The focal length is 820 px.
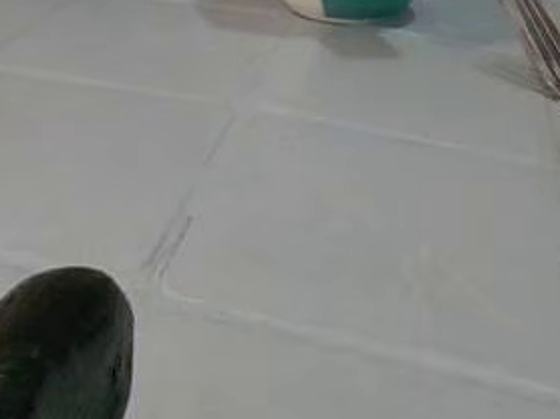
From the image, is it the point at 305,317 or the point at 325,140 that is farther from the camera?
the point at 325,140

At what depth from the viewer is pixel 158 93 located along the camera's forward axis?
0.987ft

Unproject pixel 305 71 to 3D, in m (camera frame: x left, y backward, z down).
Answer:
(-0.010, -0.323, -0.052)

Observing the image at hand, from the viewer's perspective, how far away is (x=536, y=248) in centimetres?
21.4

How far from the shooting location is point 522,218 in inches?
8.98

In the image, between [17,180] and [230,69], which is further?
[230,69]

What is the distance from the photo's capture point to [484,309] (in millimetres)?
190

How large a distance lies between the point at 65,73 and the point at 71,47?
3.1 centimetres

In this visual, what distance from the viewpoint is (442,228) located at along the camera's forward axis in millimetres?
222

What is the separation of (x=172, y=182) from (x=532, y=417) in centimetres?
12.6

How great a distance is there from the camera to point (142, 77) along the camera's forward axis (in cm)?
31.3

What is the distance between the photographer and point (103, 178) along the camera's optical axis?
0.795ft

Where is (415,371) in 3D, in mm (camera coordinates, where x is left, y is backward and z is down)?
(-29, -170, 34)

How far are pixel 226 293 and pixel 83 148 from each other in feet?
0.296

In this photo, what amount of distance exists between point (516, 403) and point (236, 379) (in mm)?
57

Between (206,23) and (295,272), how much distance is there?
0.200 metres

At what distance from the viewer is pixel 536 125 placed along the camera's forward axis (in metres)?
0.286

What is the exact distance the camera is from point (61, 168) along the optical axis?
0.815 ft

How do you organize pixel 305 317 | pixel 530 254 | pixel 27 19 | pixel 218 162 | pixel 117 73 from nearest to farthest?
1. pixel 305 317
2. pixel 530 254
3. pixel 218 162
4. pixel 117 73
5. pixel 27 19

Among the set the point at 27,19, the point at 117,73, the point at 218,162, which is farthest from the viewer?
the point at 27,19

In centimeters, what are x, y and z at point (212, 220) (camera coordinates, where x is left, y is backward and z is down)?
(1.8, -22.2, 0.4)

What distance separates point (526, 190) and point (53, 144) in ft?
0.476

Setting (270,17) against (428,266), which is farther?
(270,17)
